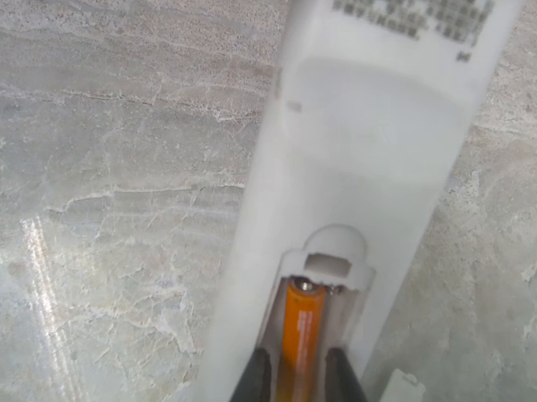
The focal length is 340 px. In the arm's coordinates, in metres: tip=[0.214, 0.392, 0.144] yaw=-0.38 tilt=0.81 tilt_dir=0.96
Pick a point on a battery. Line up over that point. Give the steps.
Battery: at (299, 342)
Going straight down, the gripper lands at: (293, 368)
Offset right in the picture ≈ 0.001 m
Offset up in the picture ≈ 0.007 m
Picture right, in the arm's axes = (cos(yaw), sin(yaw)) = (cos(-0.38), sin(-0.38)) = (0.929, -0.371)
Picture up, in the arm's axes = (-sin(yaw), cos(yaw)) = (0.371, 0.929)
Move = offset right × picture right + offset up × picture up = 0.001 × (0.929, -0.371) + 0.007 × (0.371, 0.929) = (0.004, 0.006) m
New position = tip + move = (0.214, 0.392) + (0.004, 0.006) = (0.218, 0.398) m
Distance to move = √(0.004² + 0.006²) = 0.007 m
Lined up before moving (within 0.02 m)? 0.007 < 0.02, so yes
